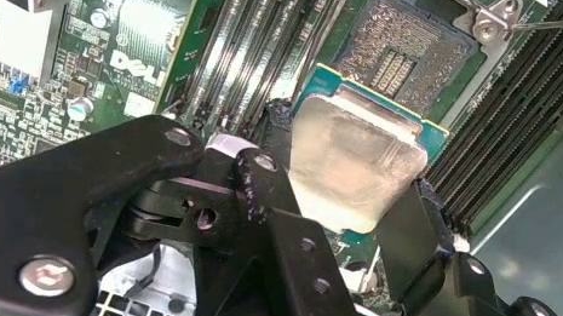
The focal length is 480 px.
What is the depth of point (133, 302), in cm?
30.6
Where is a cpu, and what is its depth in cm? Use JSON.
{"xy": [356, 155], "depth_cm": 14.4}
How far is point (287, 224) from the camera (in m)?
0.09
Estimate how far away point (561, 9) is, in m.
0.19
